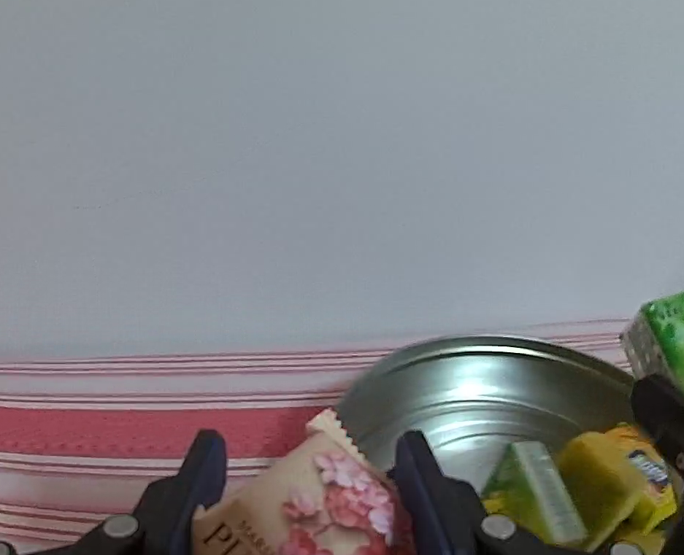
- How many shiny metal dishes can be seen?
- There is one shiny metal dish.
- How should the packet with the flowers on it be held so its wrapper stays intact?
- Gently, without squeezing hard
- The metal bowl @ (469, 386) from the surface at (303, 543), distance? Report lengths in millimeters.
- Around 269 mm.
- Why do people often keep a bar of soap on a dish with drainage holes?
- So it dries between uses
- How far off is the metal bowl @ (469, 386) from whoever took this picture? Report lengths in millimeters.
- 326 mm or so.
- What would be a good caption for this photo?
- A gripper at work over a striped cloth, with colourful packages nearby.
